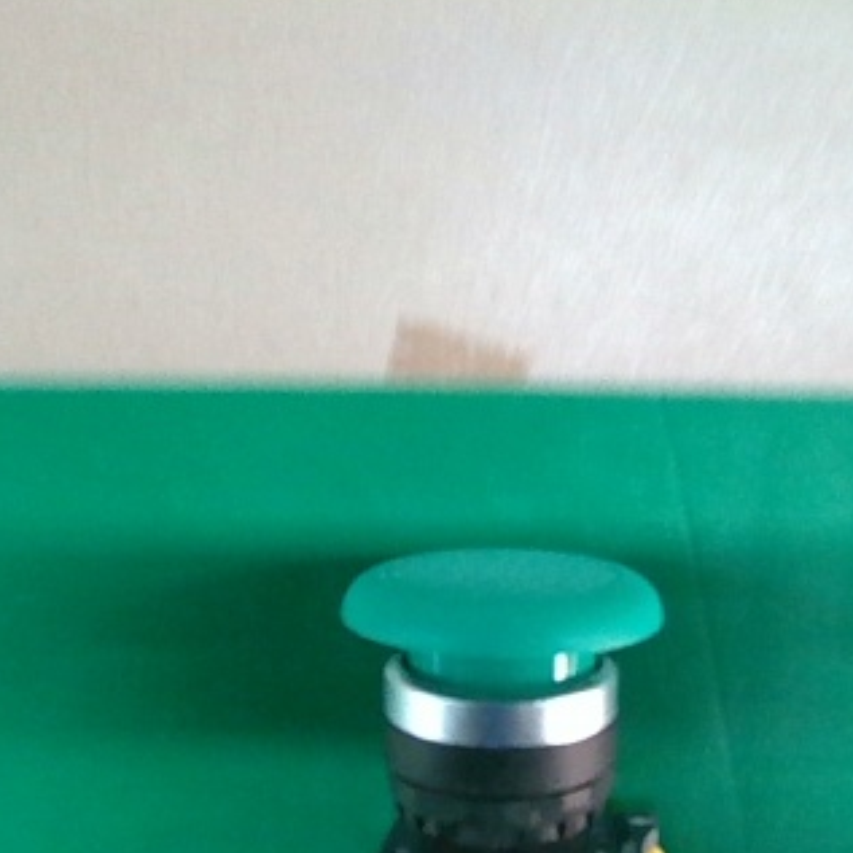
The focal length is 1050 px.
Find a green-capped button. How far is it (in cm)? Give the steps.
Position in the image: (493, 622)
Endpoints: (345, 622), (660, 622)
Span in pixels = 660 - 345 = 315 px
Real span: about 4.0 cm
Depth = focal length * real span / span in pixels = 1050 * 4.0 / 315 = 13.3 cm
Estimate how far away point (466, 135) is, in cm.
21.4
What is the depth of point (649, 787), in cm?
15.6
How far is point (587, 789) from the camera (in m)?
0.130
